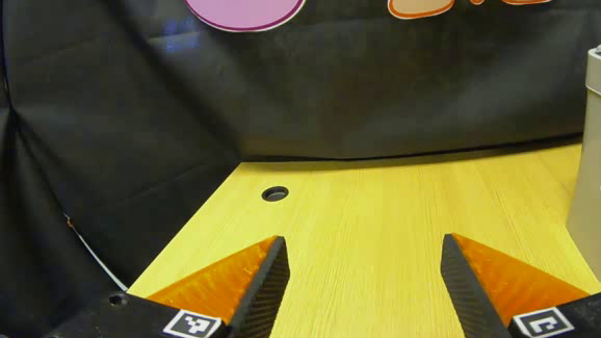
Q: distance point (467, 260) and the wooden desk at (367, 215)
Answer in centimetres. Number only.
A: 38.3
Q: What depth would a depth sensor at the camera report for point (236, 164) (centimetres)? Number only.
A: 72.6
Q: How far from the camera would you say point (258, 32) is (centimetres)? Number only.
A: 47.8
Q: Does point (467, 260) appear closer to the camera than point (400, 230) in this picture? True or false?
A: True
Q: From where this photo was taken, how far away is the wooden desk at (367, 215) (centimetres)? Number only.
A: 49.9
